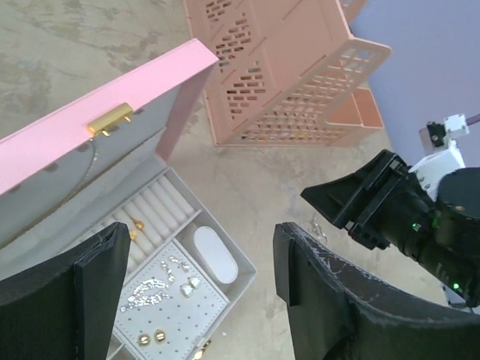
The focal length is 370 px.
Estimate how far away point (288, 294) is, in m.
0.128
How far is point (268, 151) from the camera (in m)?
0.639
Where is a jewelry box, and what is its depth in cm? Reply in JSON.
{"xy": [73, 176], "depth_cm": 30.0}
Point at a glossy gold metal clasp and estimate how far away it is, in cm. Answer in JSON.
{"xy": [104, 124], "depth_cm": 22.6}
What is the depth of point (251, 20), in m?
0.503
